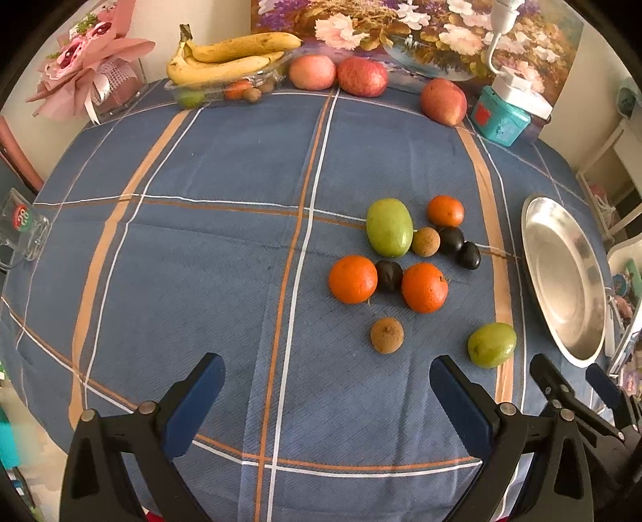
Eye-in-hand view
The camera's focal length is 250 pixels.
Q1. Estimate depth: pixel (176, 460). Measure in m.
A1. 0.135

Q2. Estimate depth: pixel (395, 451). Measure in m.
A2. 0.154

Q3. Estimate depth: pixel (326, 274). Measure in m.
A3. 0.200

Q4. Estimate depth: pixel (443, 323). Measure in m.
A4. 0.193

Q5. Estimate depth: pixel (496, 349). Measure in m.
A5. 0.160

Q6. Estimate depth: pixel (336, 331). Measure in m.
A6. 0.186

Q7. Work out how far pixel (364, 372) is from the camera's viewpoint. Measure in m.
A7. 0.176

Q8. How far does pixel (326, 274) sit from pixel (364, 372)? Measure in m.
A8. 0.083

